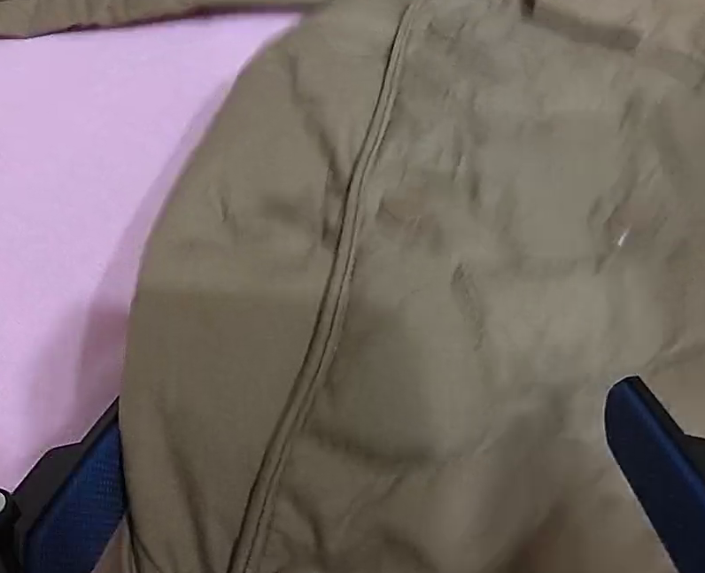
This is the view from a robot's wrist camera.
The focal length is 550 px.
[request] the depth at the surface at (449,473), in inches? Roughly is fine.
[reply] 4
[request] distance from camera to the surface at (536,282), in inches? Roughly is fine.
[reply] 5
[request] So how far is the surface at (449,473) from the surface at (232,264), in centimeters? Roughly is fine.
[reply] 6
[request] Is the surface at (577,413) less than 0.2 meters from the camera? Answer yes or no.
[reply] yes
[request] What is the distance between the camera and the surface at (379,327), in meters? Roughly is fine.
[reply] 0.11
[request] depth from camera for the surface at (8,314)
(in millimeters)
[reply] 126
